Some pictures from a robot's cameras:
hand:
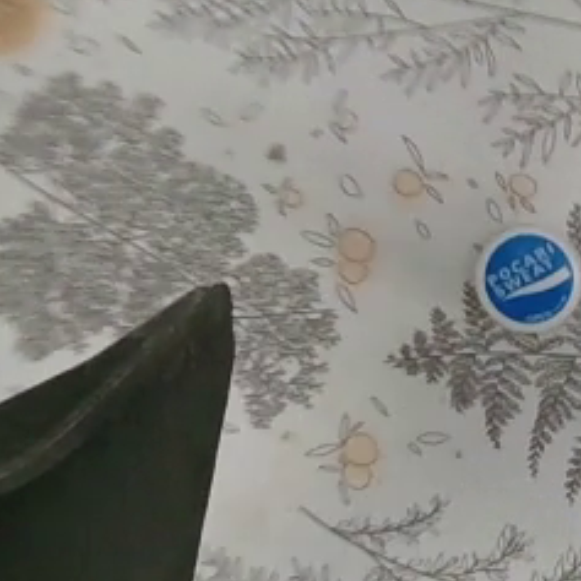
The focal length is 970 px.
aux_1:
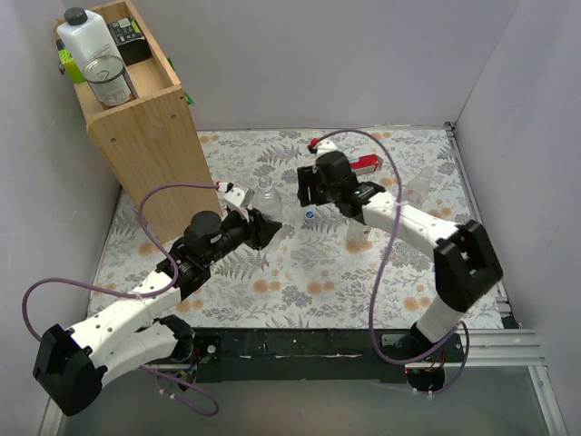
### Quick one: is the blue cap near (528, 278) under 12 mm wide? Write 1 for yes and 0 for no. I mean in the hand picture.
0

